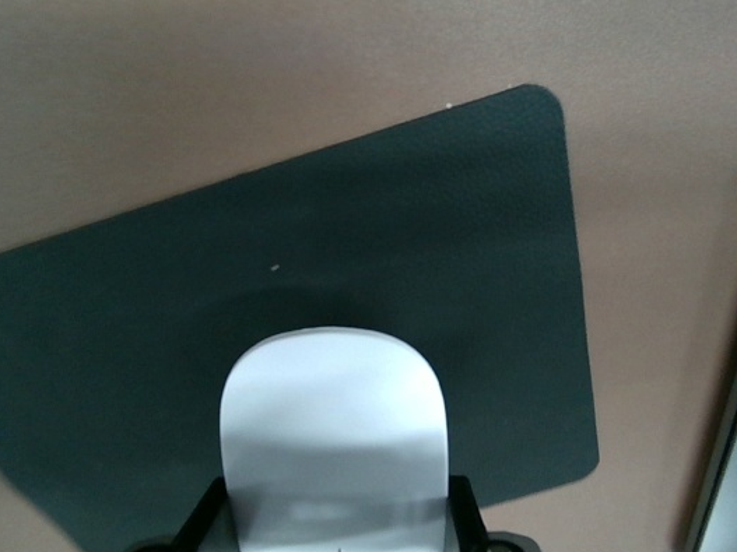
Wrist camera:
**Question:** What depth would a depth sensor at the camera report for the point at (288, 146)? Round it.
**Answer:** 6 in

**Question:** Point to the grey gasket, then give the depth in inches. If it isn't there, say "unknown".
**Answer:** unknown

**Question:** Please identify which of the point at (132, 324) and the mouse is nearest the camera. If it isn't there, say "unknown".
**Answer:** the mouse

